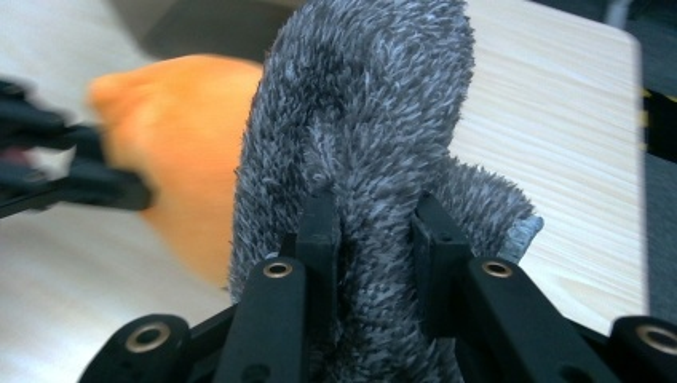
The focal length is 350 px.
Quick sanity check: the spot at (x=154, y=110) more than 21 centimetres out from the camera?
No
Quick sanity check: the orange plush @ (x=184, y=136) more than 6.1 centimetres out from the camera?
Yes
Quick sanity check: the spot at (x=152, y=296) more than 10 centimetres out from the camera?
Yes
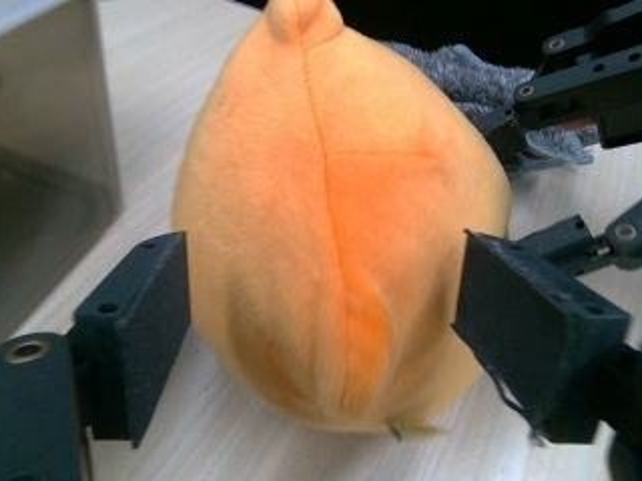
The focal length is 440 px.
Quick sanity check: the spot at (x=350, y=117) more than 20 centimetres out from the camera?
No
Quick sanity check: the toy @ (x=334, y=201) more than 4.4 centimetres out from the camera?
Yes
Quick sanity check: the spot at (x=41, y=325) more than 9 centimetres out from the camera?
Yes
